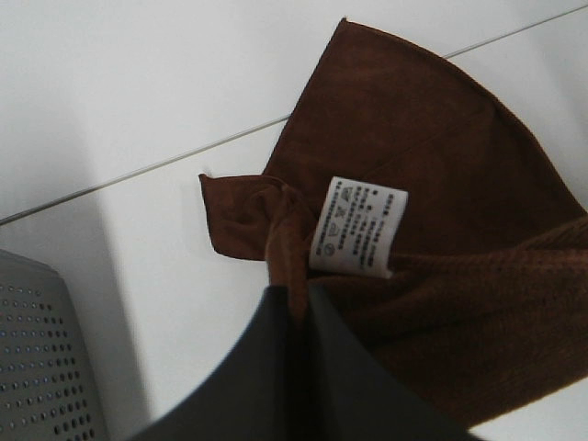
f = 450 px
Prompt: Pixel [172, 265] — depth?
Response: 390 mm

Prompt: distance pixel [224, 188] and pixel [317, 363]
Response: 325 mm

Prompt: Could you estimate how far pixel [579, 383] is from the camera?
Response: 344 mm

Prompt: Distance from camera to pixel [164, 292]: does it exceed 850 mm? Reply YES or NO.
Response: NO

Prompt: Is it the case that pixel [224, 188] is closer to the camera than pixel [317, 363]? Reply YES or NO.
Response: NO

